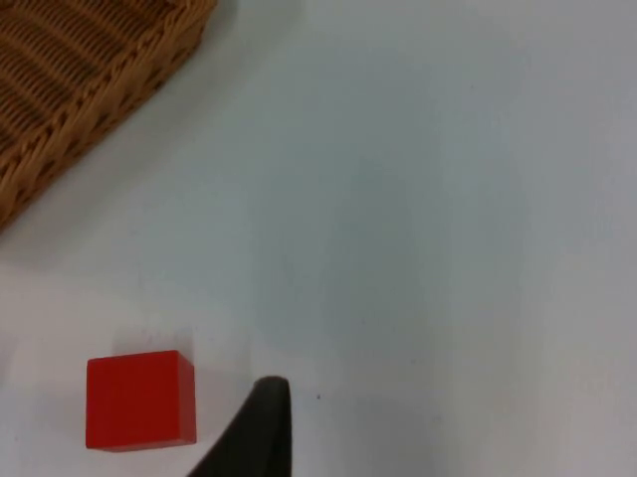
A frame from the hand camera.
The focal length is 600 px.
Q1. how far away is the surface at (x=136, y=404) from the camera in this shot
In mm, please. Just the number.
A1. 324

Q2. What's the spatial distance between the surface at (x=300, y=393) and the surface at (x=586, y=85) in mm? Just the number.
A2. 312

Q3. distance camera the surface at (x=91, y=154)
In mm, please. Just the number.
A3. 438

Q4. Please estimate how far the surface at (x=91, y=154) lies from the surface at (x=136, y=404). In mm, please. Just the number.
A4. 201

